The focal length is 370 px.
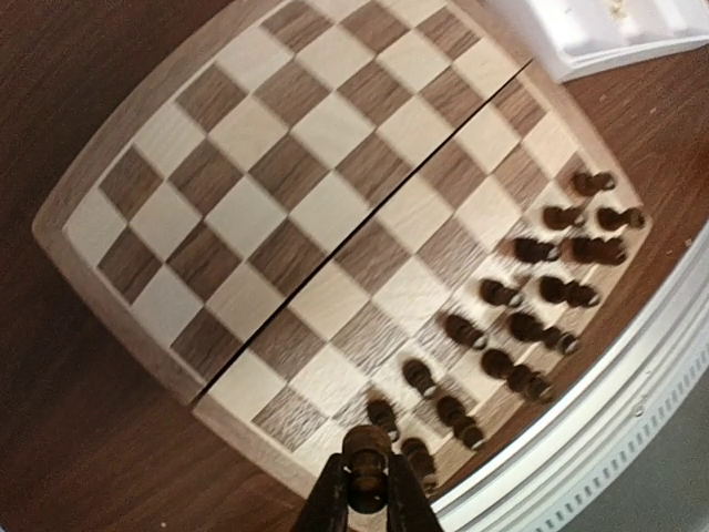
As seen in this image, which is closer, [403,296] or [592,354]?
[403,296]

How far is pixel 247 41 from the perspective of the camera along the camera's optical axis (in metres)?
0.17

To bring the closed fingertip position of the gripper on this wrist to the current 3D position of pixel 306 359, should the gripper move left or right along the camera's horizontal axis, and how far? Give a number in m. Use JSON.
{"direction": "left", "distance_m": 0.030}

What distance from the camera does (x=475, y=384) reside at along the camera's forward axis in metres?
0.20

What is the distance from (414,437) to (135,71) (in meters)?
0.28

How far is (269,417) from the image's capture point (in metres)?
0.18

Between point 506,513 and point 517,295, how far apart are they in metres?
0.19

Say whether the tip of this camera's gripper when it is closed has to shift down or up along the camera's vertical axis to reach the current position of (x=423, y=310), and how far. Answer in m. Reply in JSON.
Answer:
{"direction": "up", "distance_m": 0.036}

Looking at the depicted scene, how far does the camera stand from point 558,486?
24.0 centimetres

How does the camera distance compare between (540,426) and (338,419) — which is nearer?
(338,419)

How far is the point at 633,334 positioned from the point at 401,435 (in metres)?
0.20

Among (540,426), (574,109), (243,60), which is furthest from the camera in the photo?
(540,426)

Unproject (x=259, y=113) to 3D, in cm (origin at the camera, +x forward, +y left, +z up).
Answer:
(16.9, 5.2, 8.2)

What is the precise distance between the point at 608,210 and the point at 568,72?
0.288 feet

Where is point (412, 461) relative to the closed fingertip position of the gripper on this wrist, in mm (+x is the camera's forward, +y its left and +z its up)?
(81, -24, -42)

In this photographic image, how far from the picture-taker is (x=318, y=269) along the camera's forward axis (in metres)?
0.18

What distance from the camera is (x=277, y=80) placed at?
0.554 feet

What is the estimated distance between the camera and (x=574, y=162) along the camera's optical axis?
194 millimetres

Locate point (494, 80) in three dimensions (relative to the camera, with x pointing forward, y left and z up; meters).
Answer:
(0.183, -0.074, 0.112)

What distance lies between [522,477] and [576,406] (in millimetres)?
67

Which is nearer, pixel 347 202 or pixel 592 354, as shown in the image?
pixel 347 202

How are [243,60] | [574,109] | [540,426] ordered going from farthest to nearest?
[540,426], [574,109], [243,60]

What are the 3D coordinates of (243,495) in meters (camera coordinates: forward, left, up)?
(0.211, 0.081, -0.146)

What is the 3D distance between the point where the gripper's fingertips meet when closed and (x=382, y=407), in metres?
0.09

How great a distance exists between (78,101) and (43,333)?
6.07 inches

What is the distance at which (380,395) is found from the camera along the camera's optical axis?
0.623ft

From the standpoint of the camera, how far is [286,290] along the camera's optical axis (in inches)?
7.02
